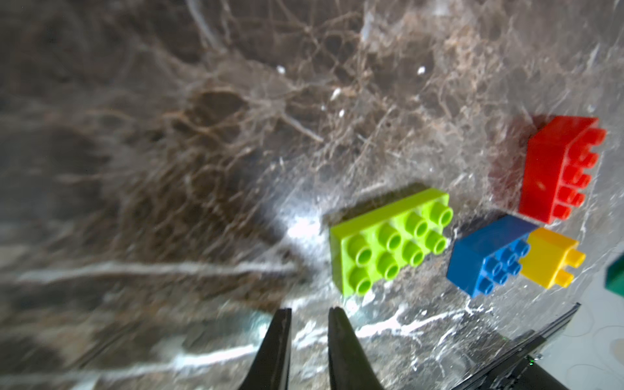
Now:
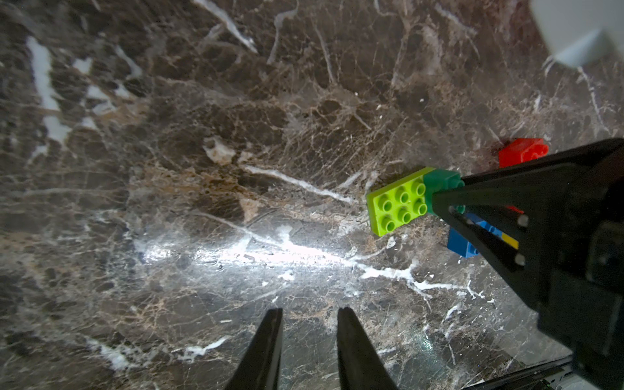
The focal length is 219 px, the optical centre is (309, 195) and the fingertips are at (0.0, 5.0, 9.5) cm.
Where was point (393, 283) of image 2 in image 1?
[373, 339]
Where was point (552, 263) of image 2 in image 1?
out of view
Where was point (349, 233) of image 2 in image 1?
[300, 309]
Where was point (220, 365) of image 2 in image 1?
out of view
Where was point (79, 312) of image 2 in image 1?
out of view
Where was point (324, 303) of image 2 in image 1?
out of view
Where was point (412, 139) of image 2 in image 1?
[402, 145]
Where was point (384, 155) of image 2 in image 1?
[353, 181]
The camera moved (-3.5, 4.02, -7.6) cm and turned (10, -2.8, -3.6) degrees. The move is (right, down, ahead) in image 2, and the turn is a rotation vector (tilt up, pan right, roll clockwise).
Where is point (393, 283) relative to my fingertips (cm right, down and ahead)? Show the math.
In image 1: (373, 339)
Lens distortion: small
With the camera's turn undone = (373, 339) rotated by (-10, 2.8, 3.6) degrees = (383, 410)
Shift in y = 410 - 283 = 127 px
Pixels from centre = 410 - 195 = 215 px
Depth = (focal length × move down - pixels from centre × move ahead) / shift = (219 × 4.02 - 215 × (-7.6)) / 127 = (880.38 - (-1634)) / 127 = 2514.38 / 127 = 19.8 cm
Right of the camera ≈ 7.7 cm
Down from the camera ≈ 7.5 cm
From the fingertips = (right, down, depth) - fingertips = (7.7, 7.5, 19.8) - (0.0, 5.0, 9.5) = (7.7, 2.5, 10.3) cm
Would the fingertips close on that exact spot? no
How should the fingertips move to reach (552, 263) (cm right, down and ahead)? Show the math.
In image 1: out of view, so can't triangulate
Estimated depth ≈ 9.8 cm
Right of the camera ≈ 10.9 cm
Down from the camera ≈ 2.9 cm
From the fingertips = (right, down, depth) - fingertips = (10.9, 2.9, 9.8) - (0.0, 5.0, 9.5) = (10.9, -2.1, 0.3) cm
Would the fingertips close on that exact spot? no
